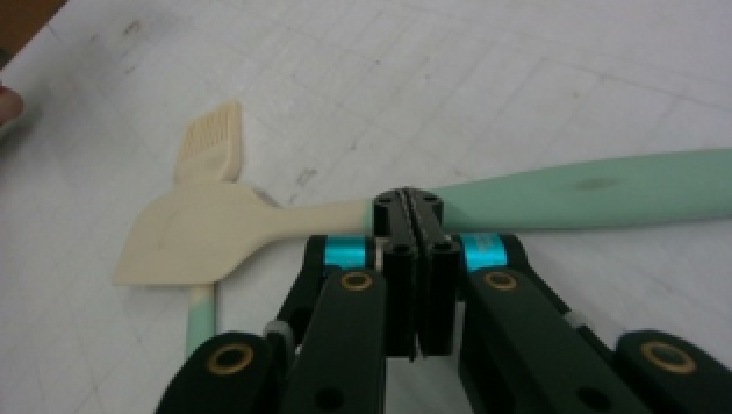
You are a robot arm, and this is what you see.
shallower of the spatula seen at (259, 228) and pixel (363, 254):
pixel (363, 254)
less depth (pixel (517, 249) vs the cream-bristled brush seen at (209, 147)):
pixel (517, 249)
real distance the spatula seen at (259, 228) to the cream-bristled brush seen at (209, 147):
6.2 cm
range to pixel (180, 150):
17.3 cm
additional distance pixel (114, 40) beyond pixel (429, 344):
20.7 cm
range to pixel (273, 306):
12.3 cm
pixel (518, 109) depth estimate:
11.8 cm
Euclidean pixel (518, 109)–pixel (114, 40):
30.7 cm
